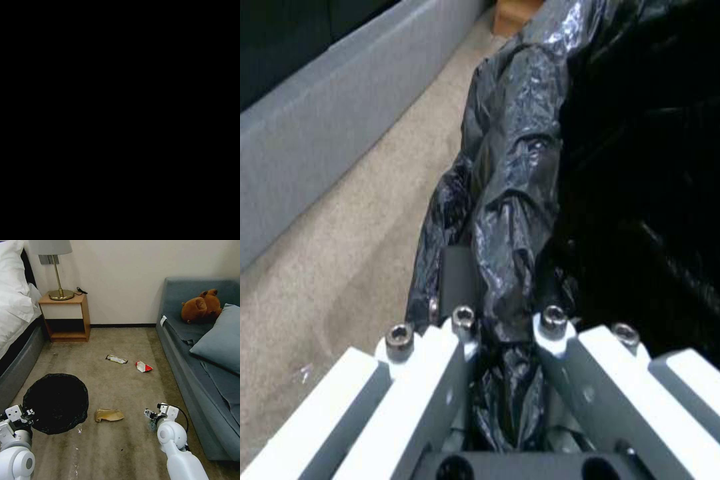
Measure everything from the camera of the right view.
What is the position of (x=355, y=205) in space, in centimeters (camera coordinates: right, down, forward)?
(-24.1, -5.0, 61.6)

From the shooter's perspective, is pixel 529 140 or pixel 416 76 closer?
pixel 529 140

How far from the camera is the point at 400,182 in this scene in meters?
0.671

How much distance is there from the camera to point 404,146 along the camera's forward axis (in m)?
0.728

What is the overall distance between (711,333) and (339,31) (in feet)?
1.982

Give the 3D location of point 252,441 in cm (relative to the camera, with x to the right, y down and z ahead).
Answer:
(-29.1, 19.3, 39.3)

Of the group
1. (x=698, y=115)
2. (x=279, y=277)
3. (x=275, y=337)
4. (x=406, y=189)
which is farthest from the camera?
(x=406, y=189)

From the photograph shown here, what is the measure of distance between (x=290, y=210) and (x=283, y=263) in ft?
0.227

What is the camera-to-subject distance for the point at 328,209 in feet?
1.965

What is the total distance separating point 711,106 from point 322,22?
538 millimetres

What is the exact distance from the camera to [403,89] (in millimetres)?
742

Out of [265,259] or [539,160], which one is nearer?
[539,160]

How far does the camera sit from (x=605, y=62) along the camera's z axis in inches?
6.62

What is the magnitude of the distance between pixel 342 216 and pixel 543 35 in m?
0.537

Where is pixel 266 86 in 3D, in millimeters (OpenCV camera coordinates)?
(-306, -165, 442)

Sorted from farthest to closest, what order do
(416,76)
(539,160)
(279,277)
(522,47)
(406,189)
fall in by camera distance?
1. (416,76)
2. (406,189)
3. (279,277)
4. (522,47)
5. (539,160)

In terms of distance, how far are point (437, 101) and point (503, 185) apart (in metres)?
0.782

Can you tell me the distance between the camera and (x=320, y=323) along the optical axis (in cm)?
48.7

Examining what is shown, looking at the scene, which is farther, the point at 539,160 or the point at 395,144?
the point at 395,144

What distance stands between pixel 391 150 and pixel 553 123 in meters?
0.639

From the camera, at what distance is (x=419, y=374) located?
7.4 cm

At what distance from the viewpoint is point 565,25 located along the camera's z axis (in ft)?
0.482

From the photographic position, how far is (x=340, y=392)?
0.067 meters
